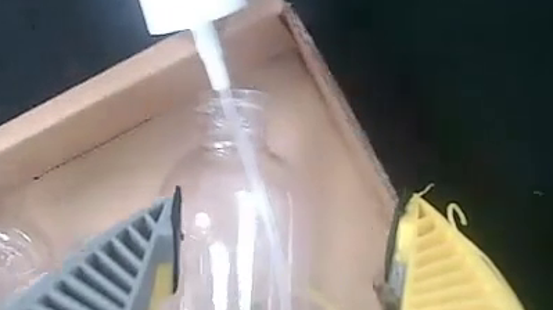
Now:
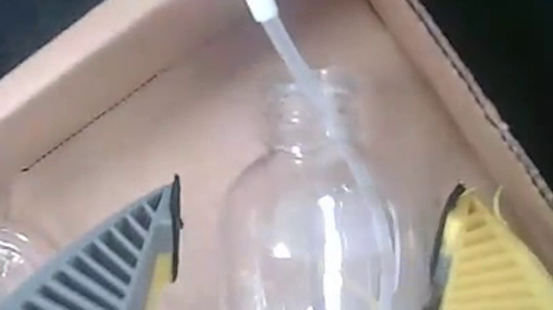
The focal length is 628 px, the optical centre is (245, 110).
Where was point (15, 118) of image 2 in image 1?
[42, 137]
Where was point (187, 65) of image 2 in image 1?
[173, 113]
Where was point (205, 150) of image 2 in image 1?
[179, 181]
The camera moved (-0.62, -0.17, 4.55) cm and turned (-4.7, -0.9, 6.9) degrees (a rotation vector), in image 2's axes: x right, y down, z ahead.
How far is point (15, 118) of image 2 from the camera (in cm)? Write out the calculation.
Same point in image 1: (42, 137)
Lens distortion: small
With the camera's turn undone = (42, 137) rotated by (4.7, 0.9, -6.9) degrees = (55, 109)
Shift in x = 55 - 15 = 40 px
Pixels from centre = 55 - 245 = -190 px
Depth = (focal length × move right - pixels from centre × move ahead) / shift = (628 × (-0.62) - (-190) × 4.55) / 40 = (-389.36 - (-864.5)) / 40 = 475.14 / 40 = 11.9 cm
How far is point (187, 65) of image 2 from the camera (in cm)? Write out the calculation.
Same point in image 1: (173, 113)
Lens distortion: small
With the camera's turn undone = (173, 113) rotated by (4.7, 0.9, -6.9) degrees = (181, 70)
Shift in x = 181 - 187 = -6 px, too small to triangulate
Estimated depth ≈ 16.2 cm
